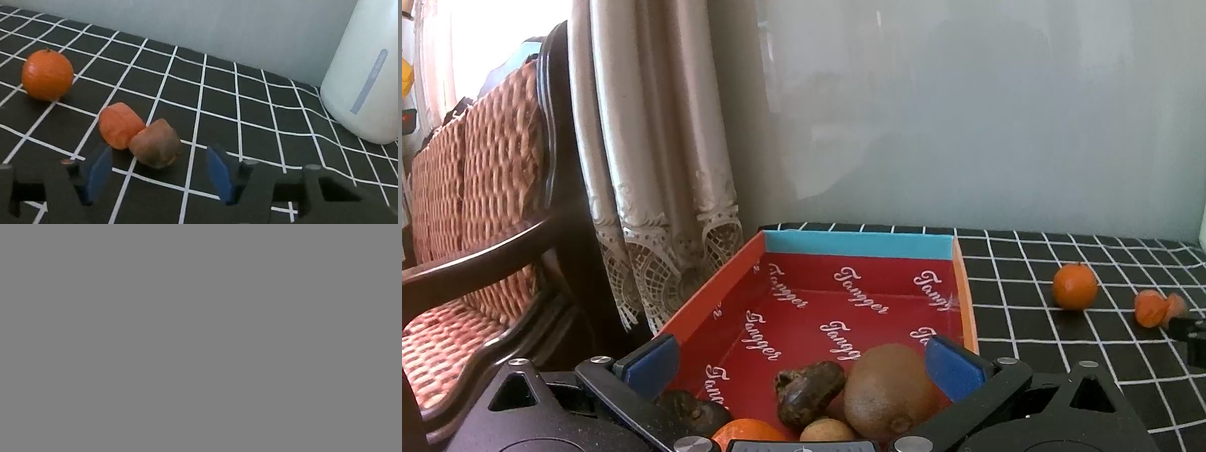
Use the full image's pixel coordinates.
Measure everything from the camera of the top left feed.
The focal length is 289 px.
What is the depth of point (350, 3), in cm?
30.9
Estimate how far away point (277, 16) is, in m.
0.340
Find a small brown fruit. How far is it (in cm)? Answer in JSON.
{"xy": [155, 143], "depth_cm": 17.0}
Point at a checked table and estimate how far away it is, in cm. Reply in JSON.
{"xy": [244, 97], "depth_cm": 28.8}
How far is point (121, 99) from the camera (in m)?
0.243
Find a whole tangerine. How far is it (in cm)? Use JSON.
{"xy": [47, 74], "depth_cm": 20.1}
